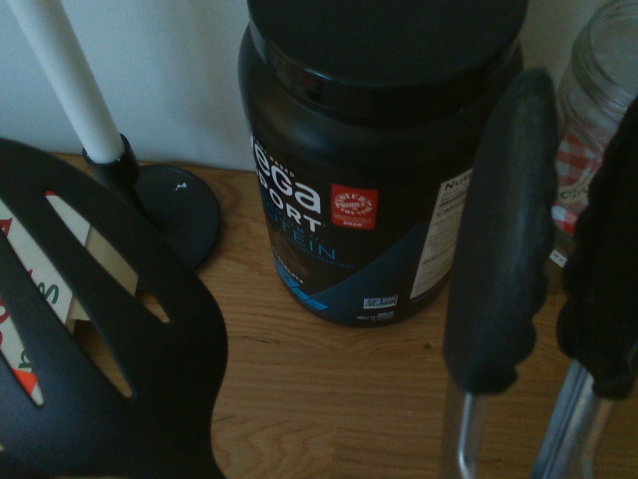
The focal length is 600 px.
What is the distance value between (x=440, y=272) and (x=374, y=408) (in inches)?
3.92

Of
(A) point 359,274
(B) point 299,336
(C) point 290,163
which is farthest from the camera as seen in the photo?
(B) point 299,336

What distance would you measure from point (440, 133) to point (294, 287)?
0.178 m

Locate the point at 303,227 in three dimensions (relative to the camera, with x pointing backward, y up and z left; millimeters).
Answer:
(-295, 3, 8)

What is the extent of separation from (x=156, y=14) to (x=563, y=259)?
283 mm

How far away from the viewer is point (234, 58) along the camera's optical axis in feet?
1.214

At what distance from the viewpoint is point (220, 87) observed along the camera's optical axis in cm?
39.4

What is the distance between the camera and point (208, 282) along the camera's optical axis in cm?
42.3

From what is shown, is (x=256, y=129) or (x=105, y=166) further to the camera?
(x=105, y=166)

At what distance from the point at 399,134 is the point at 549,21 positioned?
5.83 inches

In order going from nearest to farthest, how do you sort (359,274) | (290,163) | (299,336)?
1. (290,163)
2. (359,274)
3. (299,336)

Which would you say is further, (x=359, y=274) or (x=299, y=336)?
(x=299, y=336)

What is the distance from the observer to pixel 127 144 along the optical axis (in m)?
0.363

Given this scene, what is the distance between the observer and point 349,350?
398 mm

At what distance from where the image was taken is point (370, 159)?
23.5 cm

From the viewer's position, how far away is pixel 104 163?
1.159 ft

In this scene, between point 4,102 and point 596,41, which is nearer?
point 596,41

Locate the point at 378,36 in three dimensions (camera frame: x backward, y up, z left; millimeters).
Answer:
(-219, 71, -21)

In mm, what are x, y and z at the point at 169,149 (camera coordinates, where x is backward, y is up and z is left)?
(-462, 65, 115)

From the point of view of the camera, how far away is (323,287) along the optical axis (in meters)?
0.348

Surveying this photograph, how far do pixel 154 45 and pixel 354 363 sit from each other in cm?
23.5

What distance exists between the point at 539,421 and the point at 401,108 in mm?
251

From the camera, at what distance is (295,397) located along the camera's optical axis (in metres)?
0.384
